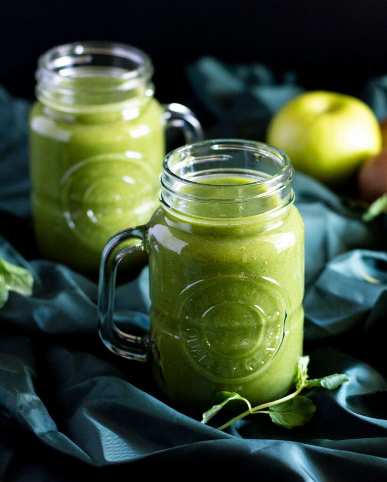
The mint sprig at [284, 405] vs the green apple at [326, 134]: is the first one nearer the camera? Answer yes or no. yes
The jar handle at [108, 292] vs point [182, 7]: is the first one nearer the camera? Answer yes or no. yes
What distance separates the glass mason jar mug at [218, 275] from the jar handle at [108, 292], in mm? 75
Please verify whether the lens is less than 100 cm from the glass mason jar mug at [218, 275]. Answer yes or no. yes
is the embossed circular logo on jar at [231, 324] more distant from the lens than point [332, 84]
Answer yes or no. no
